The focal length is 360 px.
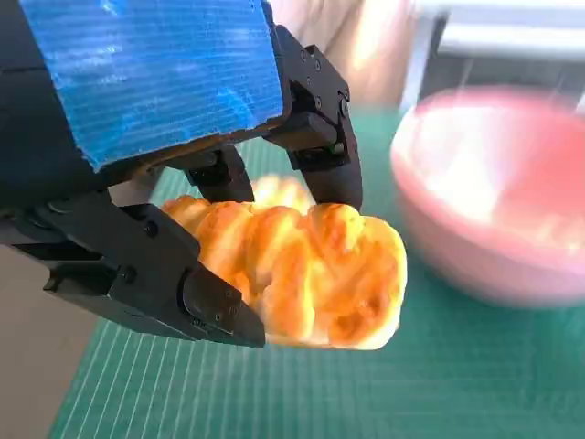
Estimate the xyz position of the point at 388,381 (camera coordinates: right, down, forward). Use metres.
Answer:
(0.066, 0.110, 0.245)

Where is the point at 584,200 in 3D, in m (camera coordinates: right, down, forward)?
(0.251, -0.018, 0.304)

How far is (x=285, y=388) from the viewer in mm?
241

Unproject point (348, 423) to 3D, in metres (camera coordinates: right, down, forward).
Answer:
(0.036, 0.127, 0.224)

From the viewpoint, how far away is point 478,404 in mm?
233

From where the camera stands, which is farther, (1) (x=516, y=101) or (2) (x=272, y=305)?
(1) (x=516, y=101)

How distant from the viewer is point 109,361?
0.255m

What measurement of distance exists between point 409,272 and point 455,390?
10.5 cm

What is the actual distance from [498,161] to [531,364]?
19.5 centimetres

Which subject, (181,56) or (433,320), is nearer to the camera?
(181,56)

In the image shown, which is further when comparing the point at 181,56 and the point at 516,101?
the point at 516,101

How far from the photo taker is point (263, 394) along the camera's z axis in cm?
23.8

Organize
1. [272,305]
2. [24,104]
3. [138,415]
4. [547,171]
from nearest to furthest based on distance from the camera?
1. [24,104]
2. [272,305]
3. [138,415]
4. [547,171]

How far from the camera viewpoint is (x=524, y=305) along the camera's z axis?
0.954ft

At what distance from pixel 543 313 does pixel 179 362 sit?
28.6 centimetres

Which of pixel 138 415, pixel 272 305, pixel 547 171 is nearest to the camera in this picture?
pixel 272 305

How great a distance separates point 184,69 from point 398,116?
0.540m

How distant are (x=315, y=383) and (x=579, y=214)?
0.266 m

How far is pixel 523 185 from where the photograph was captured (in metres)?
0.347

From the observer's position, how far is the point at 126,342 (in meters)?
0.267

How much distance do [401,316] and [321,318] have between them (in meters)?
0.172

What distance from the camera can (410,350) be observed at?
0.858 feet

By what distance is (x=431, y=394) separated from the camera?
9.36 inches
